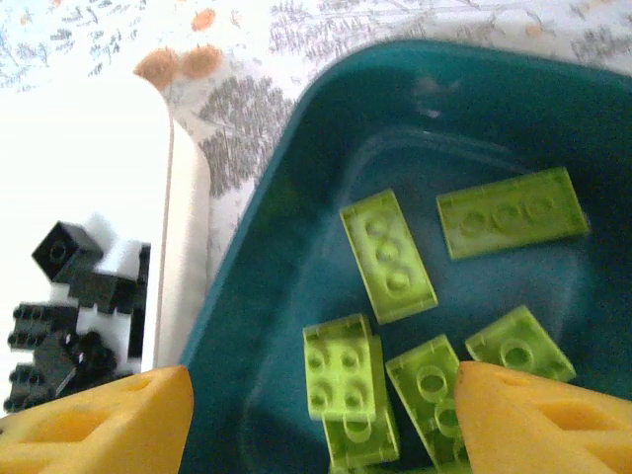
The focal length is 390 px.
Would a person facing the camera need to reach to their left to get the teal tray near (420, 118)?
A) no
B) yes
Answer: B
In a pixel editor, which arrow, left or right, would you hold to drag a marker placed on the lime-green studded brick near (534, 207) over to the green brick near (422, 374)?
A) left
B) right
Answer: A
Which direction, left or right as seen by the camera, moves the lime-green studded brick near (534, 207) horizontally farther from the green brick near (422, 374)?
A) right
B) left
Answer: A
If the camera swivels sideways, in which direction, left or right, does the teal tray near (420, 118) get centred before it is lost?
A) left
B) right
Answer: B
